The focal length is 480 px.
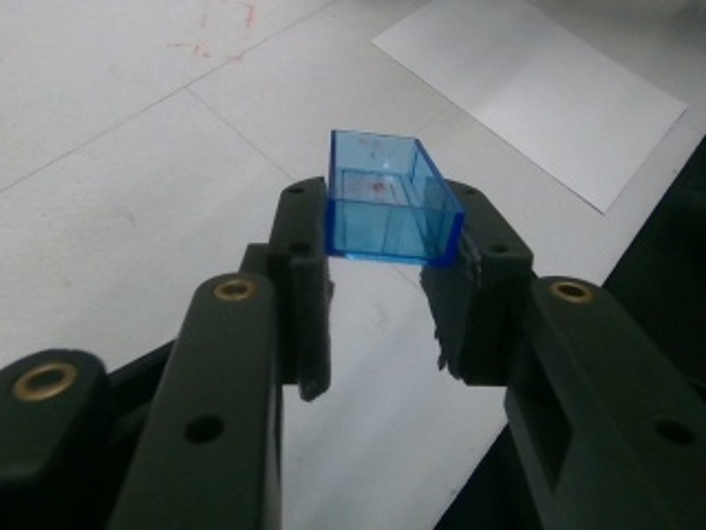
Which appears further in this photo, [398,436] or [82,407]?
[398,436]

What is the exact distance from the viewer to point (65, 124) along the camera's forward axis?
0.202m

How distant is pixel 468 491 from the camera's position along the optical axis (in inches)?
6.37

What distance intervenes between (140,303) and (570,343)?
151mm

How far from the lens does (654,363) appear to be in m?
0.064

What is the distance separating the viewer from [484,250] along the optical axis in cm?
8.6

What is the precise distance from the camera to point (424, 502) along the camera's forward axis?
15.8 centimetres

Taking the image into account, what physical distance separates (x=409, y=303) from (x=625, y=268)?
4.13 inches

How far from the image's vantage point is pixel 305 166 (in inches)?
8.35

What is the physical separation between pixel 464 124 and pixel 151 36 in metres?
0.161

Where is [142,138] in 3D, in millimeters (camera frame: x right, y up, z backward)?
(-92, 55, -206)

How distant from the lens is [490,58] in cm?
26.4

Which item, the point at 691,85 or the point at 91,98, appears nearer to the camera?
the point at 91,98

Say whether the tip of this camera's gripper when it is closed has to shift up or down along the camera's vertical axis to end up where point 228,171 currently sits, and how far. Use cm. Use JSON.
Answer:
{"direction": "up", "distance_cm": 3.6}

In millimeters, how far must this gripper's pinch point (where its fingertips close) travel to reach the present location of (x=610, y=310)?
51

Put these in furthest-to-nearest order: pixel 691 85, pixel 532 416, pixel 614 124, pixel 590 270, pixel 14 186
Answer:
pixel 691 85
pixel 614 124
pixel 590 270
pixel 14 186
pixel 532 416

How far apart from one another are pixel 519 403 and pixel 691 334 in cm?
17.4

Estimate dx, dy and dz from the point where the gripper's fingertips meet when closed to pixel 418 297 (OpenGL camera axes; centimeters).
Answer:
(2.3, -1.7, -8.4)

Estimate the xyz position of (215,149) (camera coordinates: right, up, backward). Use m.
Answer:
(-0.061, 0.051, -0.209)

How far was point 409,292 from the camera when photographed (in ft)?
0.630

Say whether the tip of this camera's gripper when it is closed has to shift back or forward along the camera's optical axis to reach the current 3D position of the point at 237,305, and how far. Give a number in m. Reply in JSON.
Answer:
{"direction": "back", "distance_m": 0.033}

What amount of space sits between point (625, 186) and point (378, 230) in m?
0.196

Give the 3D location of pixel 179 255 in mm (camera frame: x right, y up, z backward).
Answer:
(-67, 4, -184)

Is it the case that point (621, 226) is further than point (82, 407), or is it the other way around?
point (621, 226)

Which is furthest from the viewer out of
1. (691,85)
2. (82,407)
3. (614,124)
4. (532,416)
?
(691,85)

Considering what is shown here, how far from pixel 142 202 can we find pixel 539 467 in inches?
6.81

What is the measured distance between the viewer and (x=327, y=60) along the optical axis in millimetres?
245
